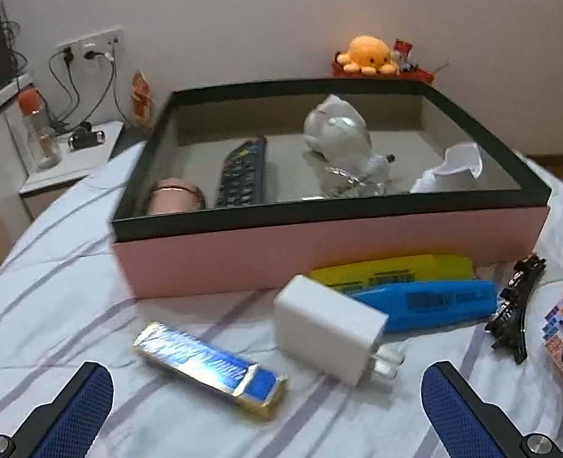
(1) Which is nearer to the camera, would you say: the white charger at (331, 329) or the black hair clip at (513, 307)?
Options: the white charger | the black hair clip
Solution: the white charger
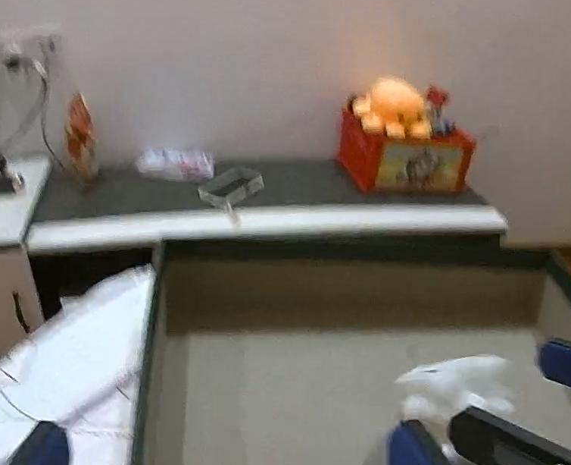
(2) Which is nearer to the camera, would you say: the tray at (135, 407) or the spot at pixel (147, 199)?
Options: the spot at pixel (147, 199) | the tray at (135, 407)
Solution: the tray at (135, 407)
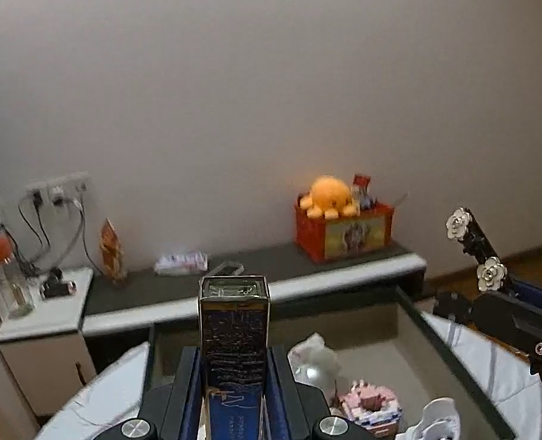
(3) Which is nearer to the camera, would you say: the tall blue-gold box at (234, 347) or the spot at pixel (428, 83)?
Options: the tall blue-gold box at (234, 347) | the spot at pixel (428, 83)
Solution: the tall blue-gold box at (234, 347)
